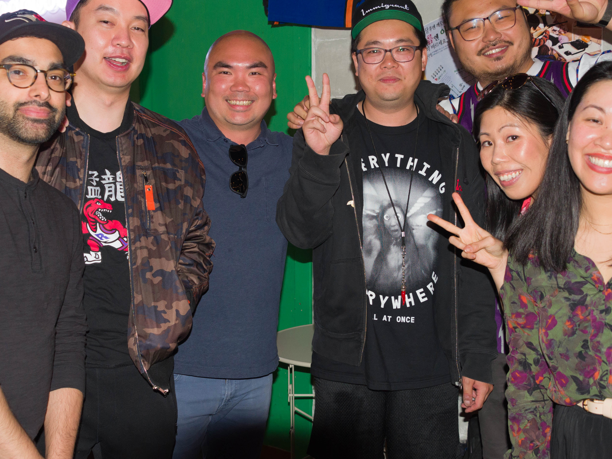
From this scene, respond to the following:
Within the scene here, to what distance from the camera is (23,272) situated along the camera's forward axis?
173 centimetres

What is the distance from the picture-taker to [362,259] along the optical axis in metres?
2.34

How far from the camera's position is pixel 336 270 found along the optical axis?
93.0 inches

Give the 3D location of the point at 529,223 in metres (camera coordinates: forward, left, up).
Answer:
(1.69, -0.66, 0.02)

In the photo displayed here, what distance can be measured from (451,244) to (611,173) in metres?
0.69

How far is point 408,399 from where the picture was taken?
2.34 meters

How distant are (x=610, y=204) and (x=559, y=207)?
0.44 feet

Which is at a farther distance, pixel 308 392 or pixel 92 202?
pixel 308 392

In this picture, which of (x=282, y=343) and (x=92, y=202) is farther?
(x=282, y=343)

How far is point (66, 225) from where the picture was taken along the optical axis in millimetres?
1916

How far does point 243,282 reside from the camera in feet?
7.94

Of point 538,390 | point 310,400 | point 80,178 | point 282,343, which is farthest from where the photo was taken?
point 310,400

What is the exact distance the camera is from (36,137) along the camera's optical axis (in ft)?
5.81

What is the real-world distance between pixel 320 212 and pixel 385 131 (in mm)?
480

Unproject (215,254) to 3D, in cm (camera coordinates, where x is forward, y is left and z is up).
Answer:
(243, 37, -10)

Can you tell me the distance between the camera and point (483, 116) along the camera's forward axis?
2022 millimetres

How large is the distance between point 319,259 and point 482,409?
91 centimetres

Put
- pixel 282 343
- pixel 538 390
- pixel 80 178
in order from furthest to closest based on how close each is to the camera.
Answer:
pixel 282 343 → pixel 80 178 → pixel 538 390

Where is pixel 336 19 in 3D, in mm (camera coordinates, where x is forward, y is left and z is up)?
(3257, -175, 1190)

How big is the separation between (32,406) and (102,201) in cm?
74

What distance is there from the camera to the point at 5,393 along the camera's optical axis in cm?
169

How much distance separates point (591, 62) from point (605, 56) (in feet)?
0.67
